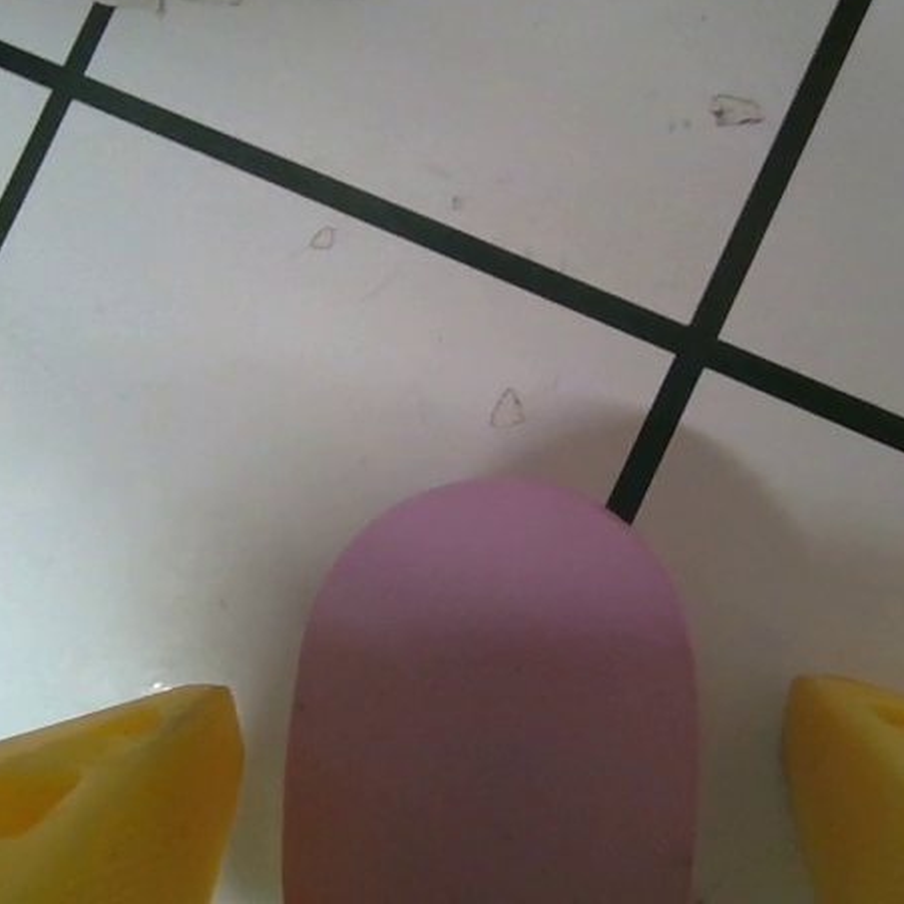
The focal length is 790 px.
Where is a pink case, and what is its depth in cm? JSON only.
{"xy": [494, 714], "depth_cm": 7.4}
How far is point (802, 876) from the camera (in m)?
0.092
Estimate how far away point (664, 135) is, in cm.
10.2
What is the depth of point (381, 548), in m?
0.079
